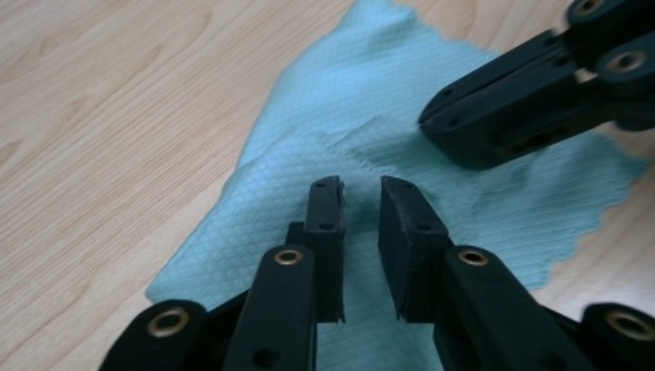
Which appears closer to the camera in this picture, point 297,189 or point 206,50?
point 297,189

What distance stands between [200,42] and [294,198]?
0.432ft

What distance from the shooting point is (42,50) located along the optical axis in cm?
19.6

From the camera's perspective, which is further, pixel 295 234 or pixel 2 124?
pixel 2 124

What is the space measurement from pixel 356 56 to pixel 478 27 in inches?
2.52

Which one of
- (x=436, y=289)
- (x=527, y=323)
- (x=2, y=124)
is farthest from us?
(x=2, y=124)

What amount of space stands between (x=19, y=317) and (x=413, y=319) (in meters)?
0.146

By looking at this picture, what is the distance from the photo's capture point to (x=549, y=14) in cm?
15.6

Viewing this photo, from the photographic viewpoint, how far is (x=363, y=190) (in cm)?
10.1

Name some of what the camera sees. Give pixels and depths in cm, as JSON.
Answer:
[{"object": "cloth", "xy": [340, 85], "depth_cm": 14.3}]

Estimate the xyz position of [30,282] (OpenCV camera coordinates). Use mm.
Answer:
(-117, 38, 131)

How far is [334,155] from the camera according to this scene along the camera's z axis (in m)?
0.105

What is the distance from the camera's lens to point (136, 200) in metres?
0.141

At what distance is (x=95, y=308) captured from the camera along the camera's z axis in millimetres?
123

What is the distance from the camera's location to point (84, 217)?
0.141m

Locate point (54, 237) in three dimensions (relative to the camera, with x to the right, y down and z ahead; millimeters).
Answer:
(-114, 21, 139)

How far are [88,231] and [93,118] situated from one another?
62mm

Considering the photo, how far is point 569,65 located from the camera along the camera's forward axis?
0.244ft
